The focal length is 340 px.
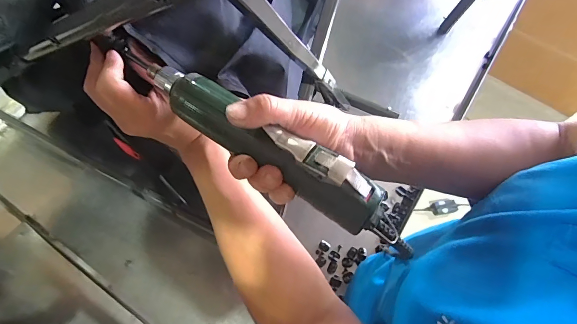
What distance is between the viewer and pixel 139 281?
1.875 ft

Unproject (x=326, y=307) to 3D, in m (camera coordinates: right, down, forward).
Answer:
(0.034, 0.130, 0.305)

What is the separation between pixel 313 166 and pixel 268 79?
18.3 centimetres

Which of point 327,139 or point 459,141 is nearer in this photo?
point 327,139

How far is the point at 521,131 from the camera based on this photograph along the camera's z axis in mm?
318

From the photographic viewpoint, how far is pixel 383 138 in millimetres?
277

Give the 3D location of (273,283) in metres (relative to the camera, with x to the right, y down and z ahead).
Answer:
(-0.013, 0.108, 0.303)

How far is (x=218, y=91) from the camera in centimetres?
27.8

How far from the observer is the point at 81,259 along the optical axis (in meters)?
0.58

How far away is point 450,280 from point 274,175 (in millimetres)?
139

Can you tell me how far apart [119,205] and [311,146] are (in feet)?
1.75

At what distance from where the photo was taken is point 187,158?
355 mm

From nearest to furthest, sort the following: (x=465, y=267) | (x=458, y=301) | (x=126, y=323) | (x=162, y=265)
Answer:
(x=458, y=301) → (x=465, y=267) → (x=126, y=323) → (x=162, y=265)

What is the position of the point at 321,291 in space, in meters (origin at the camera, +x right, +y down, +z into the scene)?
(0.031, 0.119, 0.314)

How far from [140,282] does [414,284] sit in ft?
1.56

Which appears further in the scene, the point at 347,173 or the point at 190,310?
the point at 190,310

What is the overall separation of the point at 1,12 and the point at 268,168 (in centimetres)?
24.7

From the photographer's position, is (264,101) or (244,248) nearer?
(264,101)

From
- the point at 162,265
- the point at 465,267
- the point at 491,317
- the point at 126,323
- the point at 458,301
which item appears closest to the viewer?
the point at 491,317

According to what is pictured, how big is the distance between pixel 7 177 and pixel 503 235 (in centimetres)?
81.4

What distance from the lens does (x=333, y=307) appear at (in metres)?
0.31

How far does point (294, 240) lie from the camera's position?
0.34 m

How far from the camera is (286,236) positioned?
1.096 feet
